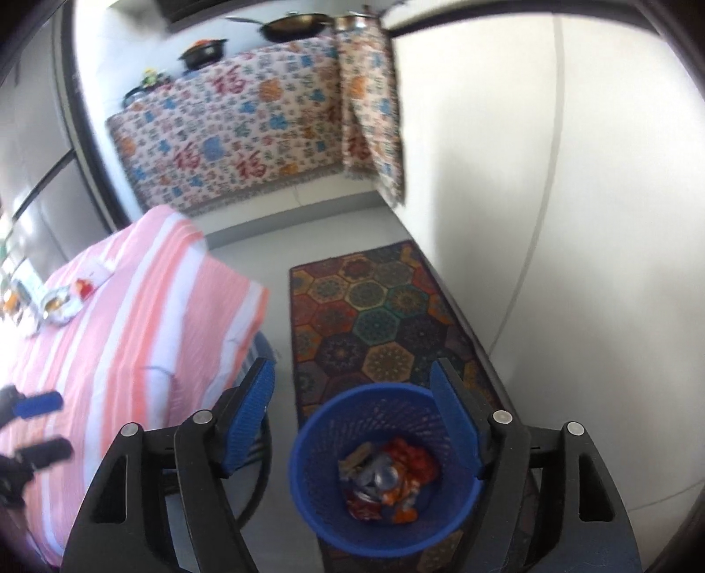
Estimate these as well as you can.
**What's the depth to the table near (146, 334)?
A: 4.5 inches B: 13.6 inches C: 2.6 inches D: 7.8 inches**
D

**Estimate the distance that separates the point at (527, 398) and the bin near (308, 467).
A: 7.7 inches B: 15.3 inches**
B

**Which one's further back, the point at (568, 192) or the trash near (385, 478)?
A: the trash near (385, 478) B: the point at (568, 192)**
A

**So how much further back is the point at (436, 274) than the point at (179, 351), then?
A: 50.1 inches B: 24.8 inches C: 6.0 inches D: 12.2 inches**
B

